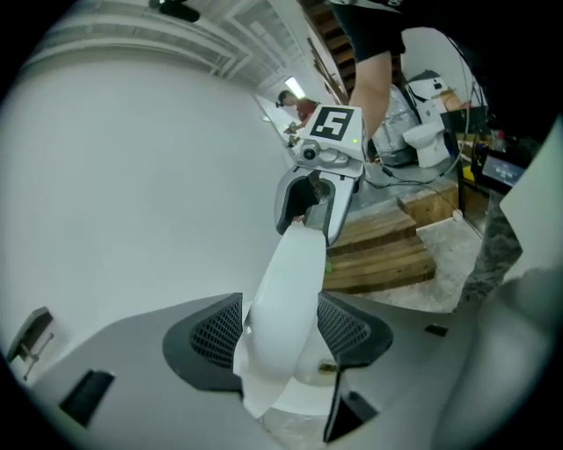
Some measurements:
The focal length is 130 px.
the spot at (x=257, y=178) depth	43.0 in.
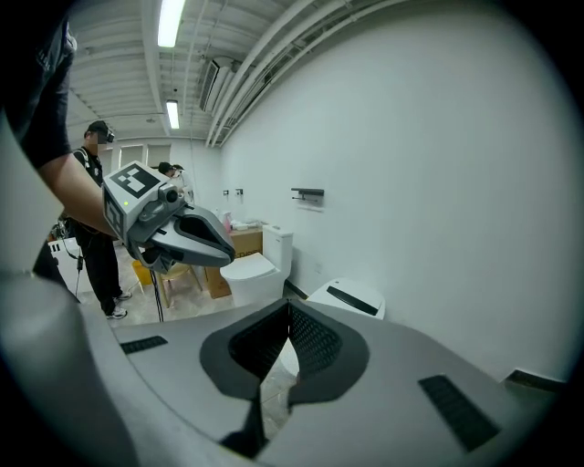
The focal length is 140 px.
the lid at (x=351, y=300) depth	26.4 in.
